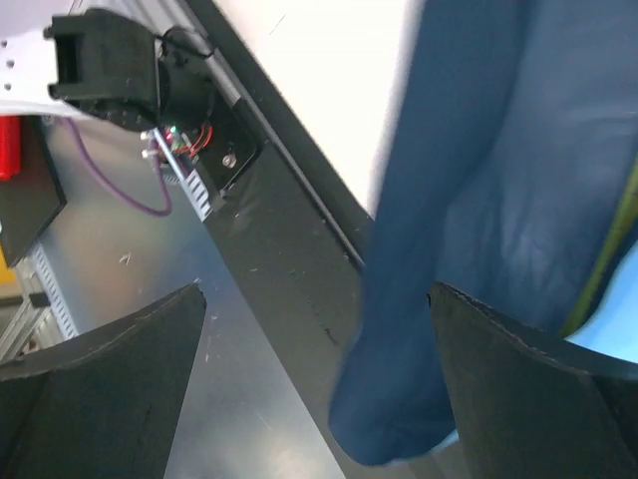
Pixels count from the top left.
Work out how far the surface at (345,192) is from the camera's viewpoint.
=> 35.2 cm.
Work out how far the surface at (97,76) is from the camera's viewpoint.
=> 30.5 cm.
Work out how far the surface at (183,261) is from the camera's viewpoint.
=> 46.4 cm.
Work out how far the surface at (436,384) is from the camera's viewpoint.
=> 30.7 cm.
Work out how far the surface at (25,296) is from the camera's viewpoint.
=> 66.8 cm.
Work out how far the surface at (65,171) is from the camera's viewpoint.
=> 59.5 cm.
Determine whether the surface at (436,439) is located at a distance greater than 40 cm from the camera.
=> Nope.
